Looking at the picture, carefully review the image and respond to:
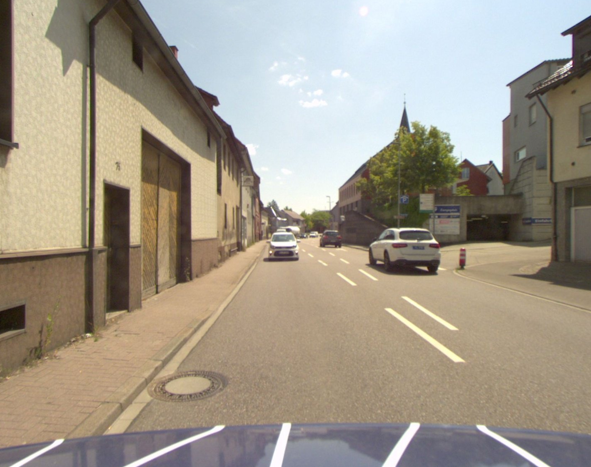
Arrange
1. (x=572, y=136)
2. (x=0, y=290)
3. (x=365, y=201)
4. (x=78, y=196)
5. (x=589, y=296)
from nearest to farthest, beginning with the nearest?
(x=0, y=290) → (x=78, y=196) → (x=589, y=296) → (x=572, y=136) → (x=365, y=201)

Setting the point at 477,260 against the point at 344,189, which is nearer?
the point at 477,260

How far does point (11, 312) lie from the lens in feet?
12.1

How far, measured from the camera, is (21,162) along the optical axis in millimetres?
3909

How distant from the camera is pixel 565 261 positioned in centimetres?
1504

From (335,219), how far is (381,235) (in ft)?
144

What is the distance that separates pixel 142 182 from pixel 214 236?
6.45 m

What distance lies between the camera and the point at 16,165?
12.6 feet

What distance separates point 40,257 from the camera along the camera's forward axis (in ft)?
13.8

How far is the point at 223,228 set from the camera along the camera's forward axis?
16.6 metres

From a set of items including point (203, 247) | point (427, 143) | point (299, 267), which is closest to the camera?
point (203, 247)

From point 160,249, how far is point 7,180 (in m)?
5.65

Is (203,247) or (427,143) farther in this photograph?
(427,143)

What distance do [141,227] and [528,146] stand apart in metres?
34.2

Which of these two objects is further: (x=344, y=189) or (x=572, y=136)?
(x=344, y=189)

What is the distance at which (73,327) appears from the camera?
4.73 meters

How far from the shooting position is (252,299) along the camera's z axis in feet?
30.3

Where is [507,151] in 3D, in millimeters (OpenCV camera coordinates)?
(21146, -8247, 38451)

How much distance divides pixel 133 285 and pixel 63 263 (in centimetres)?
214

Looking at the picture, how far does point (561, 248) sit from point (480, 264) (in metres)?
3.83

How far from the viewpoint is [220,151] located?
16.3 metres

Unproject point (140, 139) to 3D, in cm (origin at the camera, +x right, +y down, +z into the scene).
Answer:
(-308, -185, 739)

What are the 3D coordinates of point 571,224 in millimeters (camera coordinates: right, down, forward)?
(10688, -347, 14989)
